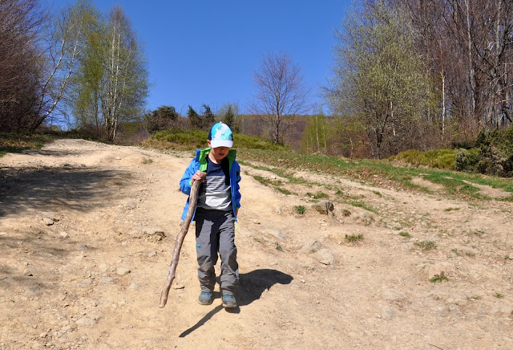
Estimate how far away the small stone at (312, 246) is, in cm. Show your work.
Opposite edges: (299, 252), (320, 242)
Physical span ≈ 37.3 cm
Span in the image = √((320 − 299)² + (252 − 242)²) = 23 px
Focal length ≈ 380 px
Distance = focal length × physical span / span in the image = 380 × 37.3 / 23 = 616.3 cm
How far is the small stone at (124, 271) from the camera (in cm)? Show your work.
Opposite edges: (116, 271), (130, 271)
Physical span ≈ 16.3 cm
Span in the image = 130 − 116 = 14 px
Distance = focal length × physical span / span in the image = 380 × 16.3 / 14 = 442.4 cm
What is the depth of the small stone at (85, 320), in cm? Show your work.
Opposite edges: (75, 321), (95, 322)
Physical span ≈ 17.0 cm
Span in the image = √((95 − 75)² + (322 − 321)²) = 20 px
Distance = focal length × physical span / span in the image = 380 × 17.0 / 20 = 323.0 cm
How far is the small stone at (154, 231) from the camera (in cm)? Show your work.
Opposite edges: (144, 231), (164, 233)
Physical span ≈ 29.5 cm
Span in the image = √((164 − 144)² + (233 − 231)²) = 20 px
Distance = focal length × physical span / span in the image = 380 × 29.5 / 20 = 560.5 cm
